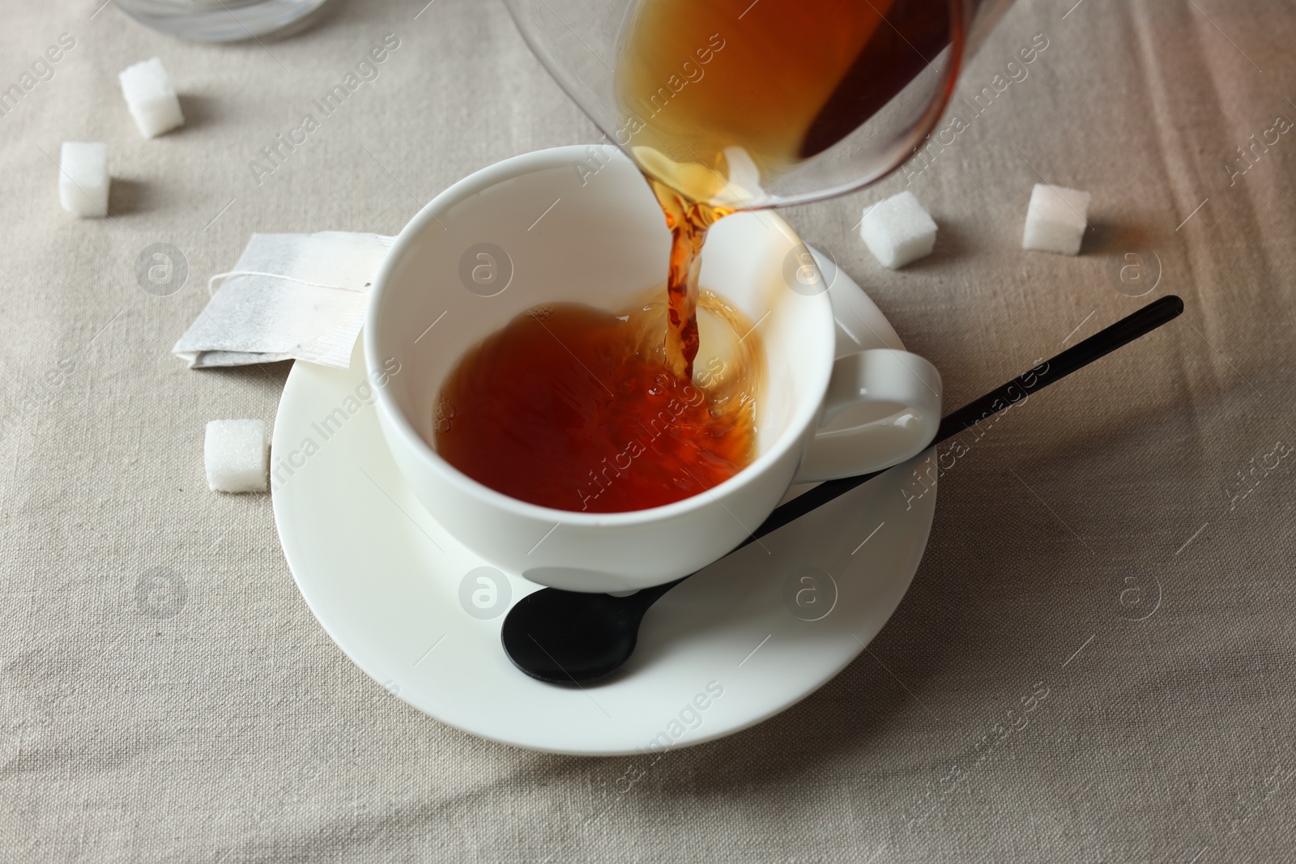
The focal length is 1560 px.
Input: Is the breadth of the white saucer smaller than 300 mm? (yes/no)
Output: Yes
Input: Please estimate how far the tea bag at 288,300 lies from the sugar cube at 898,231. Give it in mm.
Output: About 156 mm, straight-line.
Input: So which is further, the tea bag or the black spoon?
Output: The tea bag is farther.
